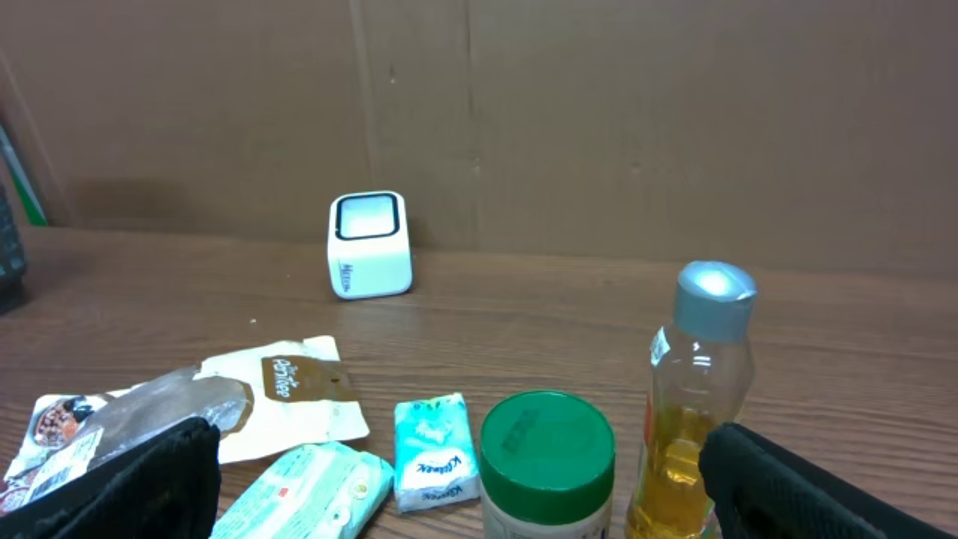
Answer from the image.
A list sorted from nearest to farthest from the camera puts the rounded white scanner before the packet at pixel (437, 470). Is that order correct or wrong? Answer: wrong
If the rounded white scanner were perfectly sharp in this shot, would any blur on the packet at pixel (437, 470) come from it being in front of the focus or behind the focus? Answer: in front of the focus
